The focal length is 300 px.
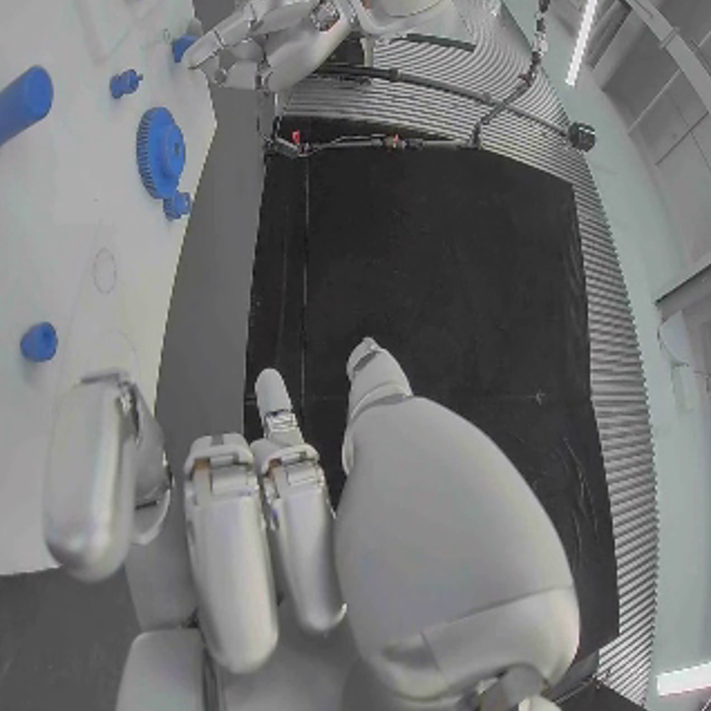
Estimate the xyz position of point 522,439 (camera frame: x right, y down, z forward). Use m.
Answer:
(0.587, 0.227, 0.945)

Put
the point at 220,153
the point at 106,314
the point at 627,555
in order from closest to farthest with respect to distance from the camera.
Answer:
the point at 106,314 < the point at 220,153 < the point at 627,555

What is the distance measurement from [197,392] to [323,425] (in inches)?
22.17

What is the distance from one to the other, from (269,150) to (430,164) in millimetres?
660

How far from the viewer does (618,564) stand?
87.6cm

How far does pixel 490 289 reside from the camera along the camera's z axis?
1010 millimetres

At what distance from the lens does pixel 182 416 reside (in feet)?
0.939

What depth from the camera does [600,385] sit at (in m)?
1.055

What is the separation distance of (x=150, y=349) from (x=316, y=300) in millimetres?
710

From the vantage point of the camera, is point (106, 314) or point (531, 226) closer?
point (106, 314)

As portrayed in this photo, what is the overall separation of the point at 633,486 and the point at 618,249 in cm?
105.2

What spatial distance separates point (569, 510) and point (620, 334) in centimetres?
79.3

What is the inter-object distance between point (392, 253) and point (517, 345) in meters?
0.519

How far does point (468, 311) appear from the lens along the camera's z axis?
0.984 meters

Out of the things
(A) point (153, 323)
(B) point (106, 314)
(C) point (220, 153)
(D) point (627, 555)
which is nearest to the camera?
(B) point (106, 314)

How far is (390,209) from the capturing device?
99.6cm

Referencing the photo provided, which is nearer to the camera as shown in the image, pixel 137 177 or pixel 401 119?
pixel 137 177

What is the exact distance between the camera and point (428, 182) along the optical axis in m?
1.035

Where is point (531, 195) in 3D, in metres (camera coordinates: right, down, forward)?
(0.736, -0.568, 1.105)

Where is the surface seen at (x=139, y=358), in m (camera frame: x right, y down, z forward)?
(-0.169, -0.002, 0.203)

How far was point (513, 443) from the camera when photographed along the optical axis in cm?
93.8

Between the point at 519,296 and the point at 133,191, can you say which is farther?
the point at 519,296

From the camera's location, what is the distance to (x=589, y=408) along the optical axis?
3.327 ft
